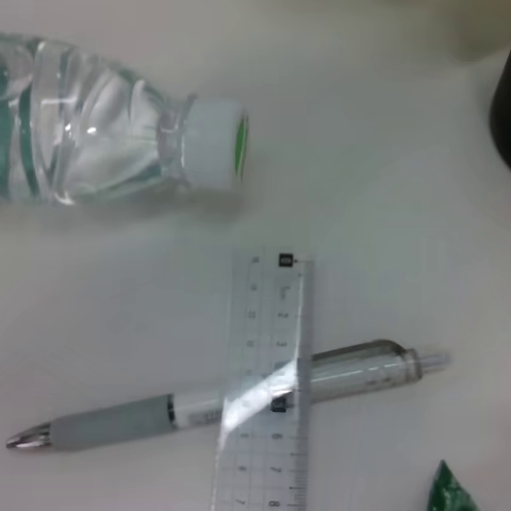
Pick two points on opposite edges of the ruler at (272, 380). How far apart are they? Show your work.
Real span ≈ 2.8 cm
Edges: (227, 379), (308, 382)
Apparent span = √((308 − 227)² + (382 − 379)²) = 81 px
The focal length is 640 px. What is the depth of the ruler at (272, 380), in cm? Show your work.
Depth = focal length × real span / apparent span = 640 × 2.8 / 81 = 22.1 cm
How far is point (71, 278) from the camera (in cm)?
24.0
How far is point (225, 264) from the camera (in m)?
0.242
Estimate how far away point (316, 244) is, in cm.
24.5
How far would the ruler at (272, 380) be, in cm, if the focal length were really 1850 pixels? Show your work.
Depth = focal length × real span / apparent span = 1850 × 2.8 / 81 = 64.0 cm
